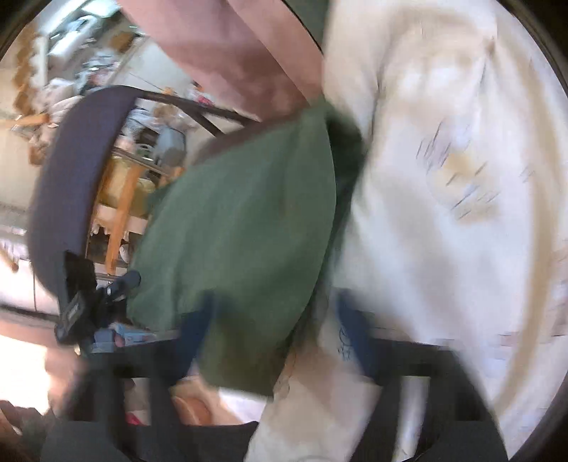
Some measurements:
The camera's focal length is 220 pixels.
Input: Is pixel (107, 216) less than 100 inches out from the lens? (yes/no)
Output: yes
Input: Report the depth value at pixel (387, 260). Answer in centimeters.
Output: approximately 10.7 centimeters
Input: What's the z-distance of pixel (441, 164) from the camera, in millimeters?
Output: approximately 87 millimeters
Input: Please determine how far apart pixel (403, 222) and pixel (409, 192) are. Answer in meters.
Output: approximately 0.017 meters
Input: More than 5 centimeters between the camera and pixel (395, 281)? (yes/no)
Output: yes
